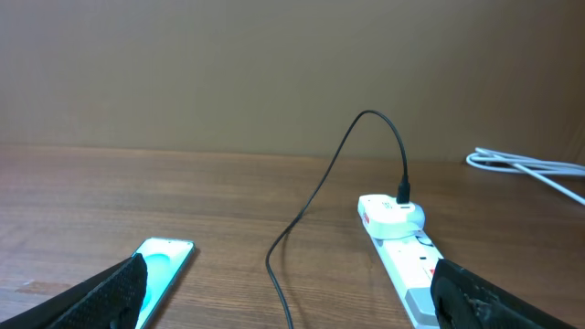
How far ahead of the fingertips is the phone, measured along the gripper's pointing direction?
20.7 centimeters

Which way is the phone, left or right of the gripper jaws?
left

